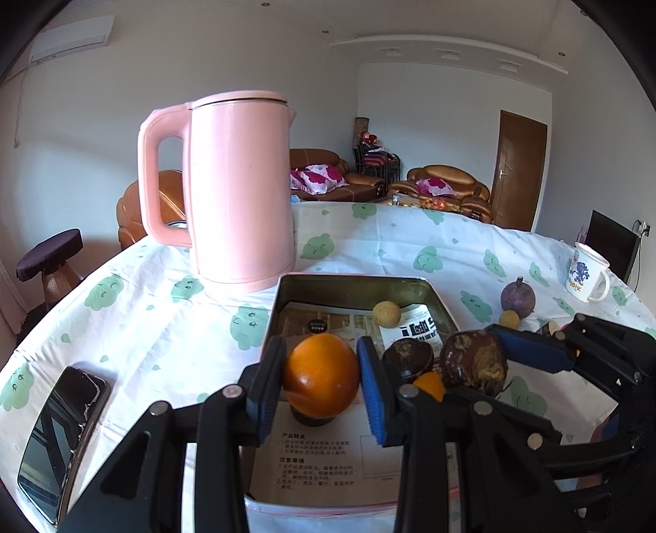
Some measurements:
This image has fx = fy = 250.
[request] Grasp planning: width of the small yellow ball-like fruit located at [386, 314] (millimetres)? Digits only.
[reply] 28
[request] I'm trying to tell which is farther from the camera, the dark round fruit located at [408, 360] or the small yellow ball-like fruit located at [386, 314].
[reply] small yellow ball-like fruit
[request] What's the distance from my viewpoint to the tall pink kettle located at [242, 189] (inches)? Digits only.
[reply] 9
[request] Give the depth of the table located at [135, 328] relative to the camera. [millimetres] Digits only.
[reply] 214
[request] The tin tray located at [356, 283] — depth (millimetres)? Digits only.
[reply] 246
